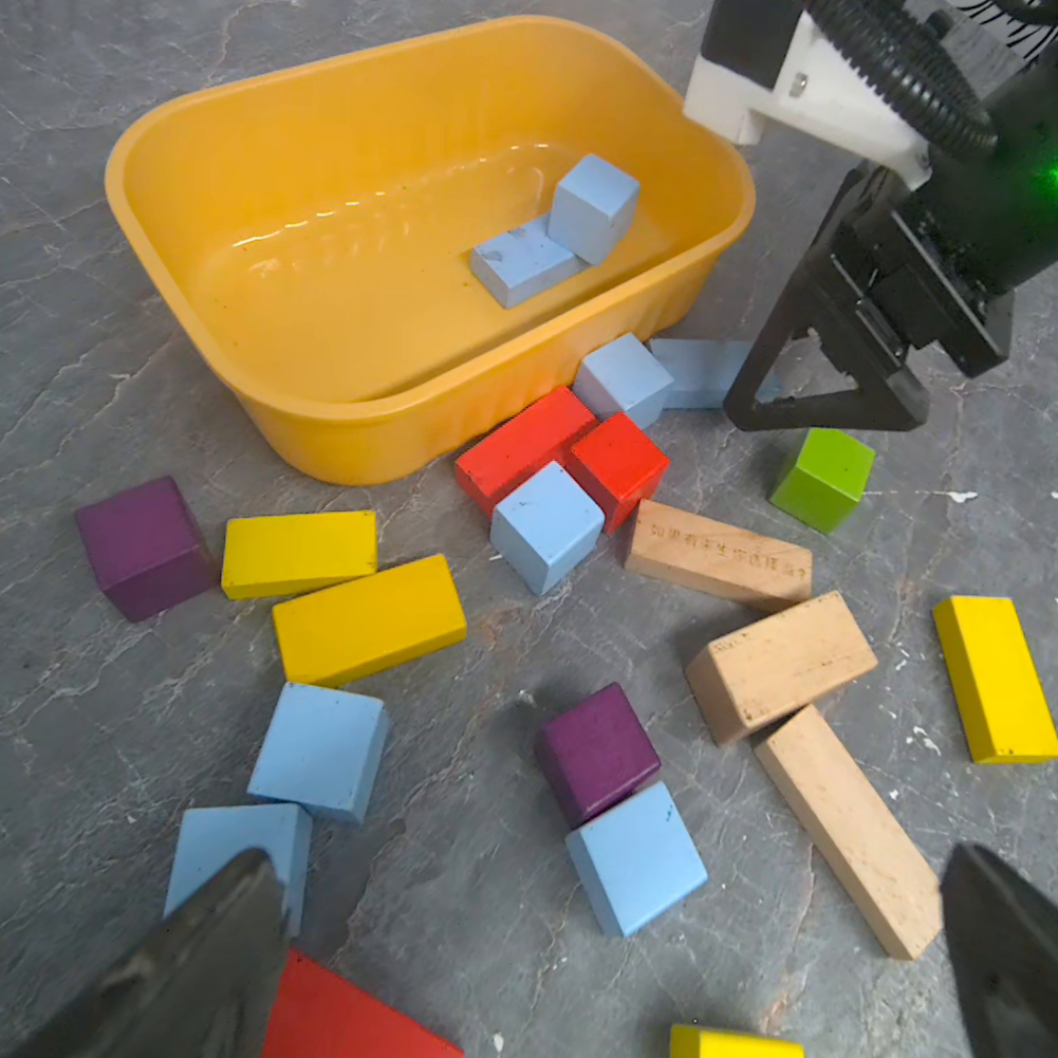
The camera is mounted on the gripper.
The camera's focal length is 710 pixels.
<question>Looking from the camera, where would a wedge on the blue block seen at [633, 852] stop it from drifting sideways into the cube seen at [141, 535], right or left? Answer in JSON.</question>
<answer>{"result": "left"}</answer>
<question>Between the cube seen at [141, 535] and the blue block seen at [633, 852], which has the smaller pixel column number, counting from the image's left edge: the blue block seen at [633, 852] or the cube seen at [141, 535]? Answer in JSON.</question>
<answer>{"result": "the cube"}</answer>
